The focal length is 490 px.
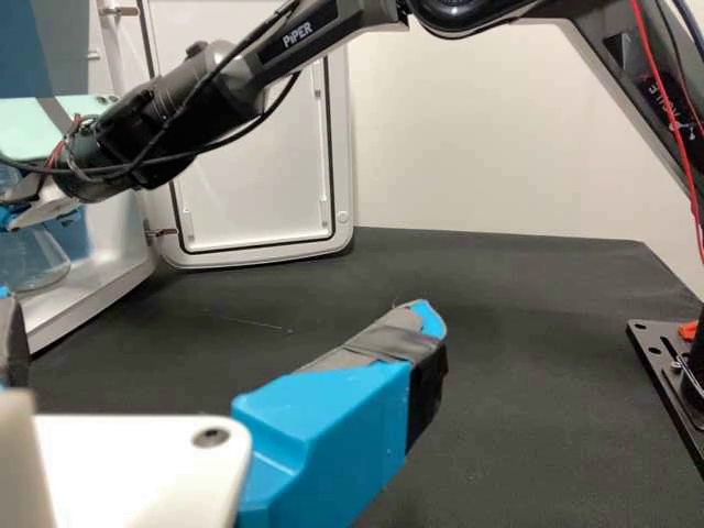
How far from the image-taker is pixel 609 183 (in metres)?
0.736

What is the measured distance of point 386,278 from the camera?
632mm

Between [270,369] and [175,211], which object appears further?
[175,211]

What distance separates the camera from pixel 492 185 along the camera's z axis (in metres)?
0.770

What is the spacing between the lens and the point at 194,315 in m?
0.552

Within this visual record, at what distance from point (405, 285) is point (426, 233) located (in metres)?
0.204

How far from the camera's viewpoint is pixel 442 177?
0.782 m

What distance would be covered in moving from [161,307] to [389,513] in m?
0.376

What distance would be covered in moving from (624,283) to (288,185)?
442mm

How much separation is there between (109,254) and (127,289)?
3.23 inches

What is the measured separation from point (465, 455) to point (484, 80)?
0.562 meters

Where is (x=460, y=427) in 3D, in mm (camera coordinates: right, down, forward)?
(83, 121, 371)

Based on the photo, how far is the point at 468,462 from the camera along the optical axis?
33.9 centimetres

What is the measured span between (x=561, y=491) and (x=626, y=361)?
0.609ft

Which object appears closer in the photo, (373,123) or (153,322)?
(153,322)

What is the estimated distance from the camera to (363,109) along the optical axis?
0.771 m

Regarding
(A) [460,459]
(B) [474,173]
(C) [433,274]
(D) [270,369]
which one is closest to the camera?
(A) [460,459]

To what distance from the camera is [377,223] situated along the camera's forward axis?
2.729 ft

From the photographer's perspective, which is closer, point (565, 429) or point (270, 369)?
point (565, 429)

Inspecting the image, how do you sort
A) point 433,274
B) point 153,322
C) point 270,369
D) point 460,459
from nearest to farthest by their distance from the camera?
1. point 460,459
2. point 270,369
3. point 153,322
4. point 433,274

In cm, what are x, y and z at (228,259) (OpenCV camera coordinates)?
(-16.5, -0.9, 66.9)

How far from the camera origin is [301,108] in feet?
2.097

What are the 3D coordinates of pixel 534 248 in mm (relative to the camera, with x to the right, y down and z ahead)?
(270, -26, 724)
